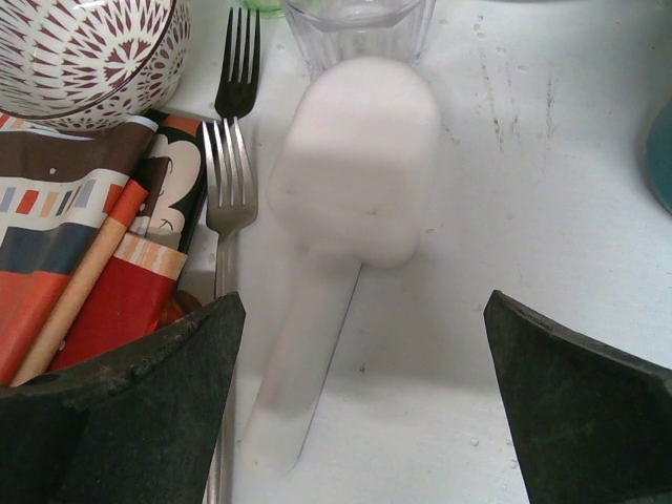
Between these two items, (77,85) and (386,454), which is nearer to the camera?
(386,454)

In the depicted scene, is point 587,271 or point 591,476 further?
point 587,271

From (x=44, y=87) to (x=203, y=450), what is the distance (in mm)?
216

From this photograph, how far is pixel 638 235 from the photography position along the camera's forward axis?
0.176m

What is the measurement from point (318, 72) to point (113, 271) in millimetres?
145

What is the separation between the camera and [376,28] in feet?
0.662

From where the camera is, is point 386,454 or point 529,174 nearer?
point 386,454

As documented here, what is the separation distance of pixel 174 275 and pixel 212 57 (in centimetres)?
13.3

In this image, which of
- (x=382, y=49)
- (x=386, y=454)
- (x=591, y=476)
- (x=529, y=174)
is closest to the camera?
(x=591, y=476)

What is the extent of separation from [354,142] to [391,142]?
1.9 cm

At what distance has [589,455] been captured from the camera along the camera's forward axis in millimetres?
84

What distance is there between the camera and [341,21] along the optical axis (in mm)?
187

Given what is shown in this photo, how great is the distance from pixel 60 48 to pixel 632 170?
0.988 ft

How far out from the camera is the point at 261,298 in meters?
0.198

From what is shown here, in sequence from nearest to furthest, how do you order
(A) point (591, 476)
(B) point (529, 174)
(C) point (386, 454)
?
(A) point (591, 476) < (C) point (386, 454) < (B) point (529, 174)

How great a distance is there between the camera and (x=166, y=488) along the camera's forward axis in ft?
0.291

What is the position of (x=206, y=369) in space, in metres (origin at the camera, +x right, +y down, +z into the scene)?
(-0.036, 0.031, 0.112)

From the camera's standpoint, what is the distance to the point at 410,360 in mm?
176

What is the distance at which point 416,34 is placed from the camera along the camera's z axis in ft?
0.689

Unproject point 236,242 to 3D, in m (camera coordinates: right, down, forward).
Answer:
(-0.051, -0.006, 0.207)

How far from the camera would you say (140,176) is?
0.209m

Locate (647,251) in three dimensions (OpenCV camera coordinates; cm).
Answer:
(13.2, -0.1, 17.3)

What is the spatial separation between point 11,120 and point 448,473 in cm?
29.9
